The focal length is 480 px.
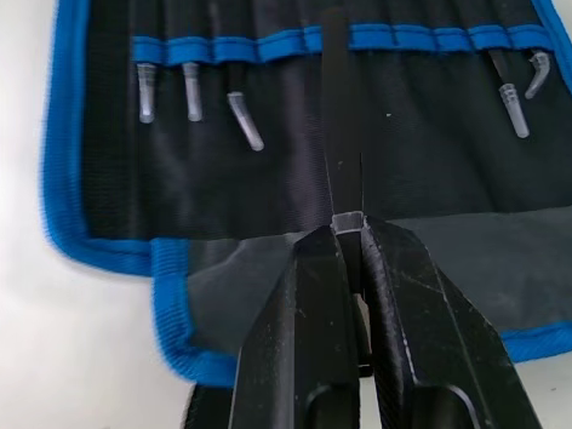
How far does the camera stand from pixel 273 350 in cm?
6.5

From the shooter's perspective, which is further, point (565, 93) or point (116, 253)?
point (565, 93)

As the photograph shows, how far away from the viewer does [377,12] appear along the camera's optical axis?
0.190 m

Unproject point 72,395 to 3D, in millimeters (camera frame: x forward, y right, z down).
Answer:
(131, -57, 48)

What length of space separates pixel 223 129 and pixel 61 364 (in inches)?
3.49

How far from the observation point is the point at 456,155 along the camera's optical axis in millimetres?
176

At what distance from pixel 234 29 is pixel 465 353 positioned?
0.159 metres

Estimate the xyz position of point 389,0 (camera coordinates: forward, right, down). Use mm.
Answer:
(194, 43, -90)

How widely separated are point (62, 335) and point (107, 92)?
8.4cm

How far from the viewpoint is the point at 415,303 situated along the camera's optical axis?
69mm

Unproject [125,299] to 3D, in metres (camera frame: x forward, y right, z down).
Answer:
(0.140, -0.046, 0.024)

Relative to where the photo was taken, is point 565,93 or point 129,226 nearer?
point 129,226

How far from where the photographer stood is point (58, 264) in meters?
0.142

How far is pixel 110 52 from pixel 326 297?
0.480 ft

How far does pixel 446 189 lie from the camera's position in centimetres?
16.9

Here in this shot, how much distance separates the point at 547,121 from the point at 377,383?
0.160 metres

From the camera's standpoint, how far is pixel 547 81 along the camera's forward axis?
19.7 centimetres

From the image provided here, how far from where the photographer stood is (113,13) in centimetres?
18.3

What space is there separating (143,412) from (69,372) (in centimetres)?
2.3

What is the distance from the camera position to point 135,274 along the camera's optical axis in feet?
0.477
